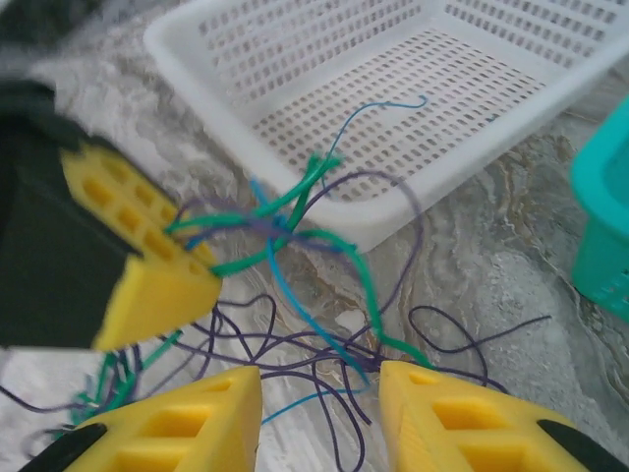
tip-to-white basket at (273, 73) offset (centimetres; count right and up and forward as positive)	[-4, 6, 33]
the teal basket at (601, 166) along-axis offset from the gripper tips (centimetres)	11
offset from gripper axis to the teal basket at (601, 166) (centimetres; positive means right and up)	[13, 3]
